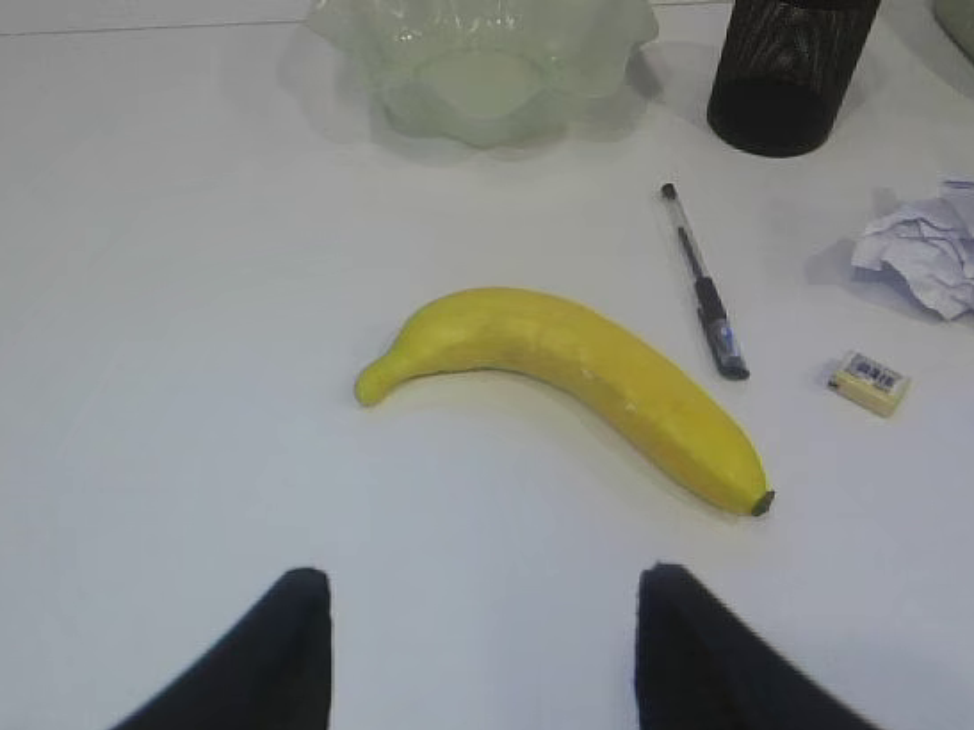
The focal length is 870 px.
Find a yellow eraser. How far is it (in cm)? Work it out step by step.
Location: (873, 381)
Edges: (857, 403), (879, 364)
Apparent size = √((879 − 857)² + (403 − 364)²) = 45 px
Real size ≈ 2.2 cm
Depth = focal length × real size / apparent size = 870 × 2.2 / 45 = 42.5 cm
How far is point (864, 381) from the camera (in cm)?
42.8
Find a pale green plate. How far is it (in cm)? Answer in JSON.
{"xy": [485, 63], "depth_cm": 61.2}
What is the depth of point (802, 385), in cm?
44.0
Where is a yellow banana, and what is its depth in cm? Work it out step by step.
Location: (581, 381)
Edges: (399, 333), (746, 435)
Apparent size = √((746 − 399)² + (435 − 333)²) = 362 px
Real size ≈ 16.8 cm
Depth = focal length × real size / apparent size = 870 × 16.8 / 362 = 40.4 cm
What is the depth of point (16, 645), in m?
0.353
